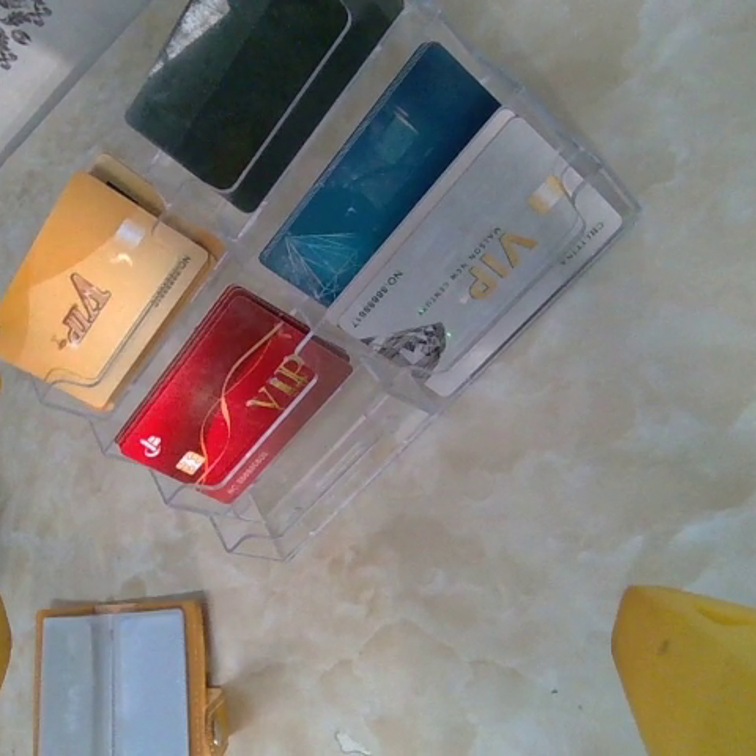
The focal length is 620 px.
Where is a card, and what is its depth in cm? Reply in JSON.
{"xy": [429, 114], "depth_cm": 18.8}
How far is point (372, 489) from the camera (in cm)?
25.3
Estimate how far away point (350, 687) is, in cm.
24.3
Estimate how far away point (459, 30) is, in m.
0.263
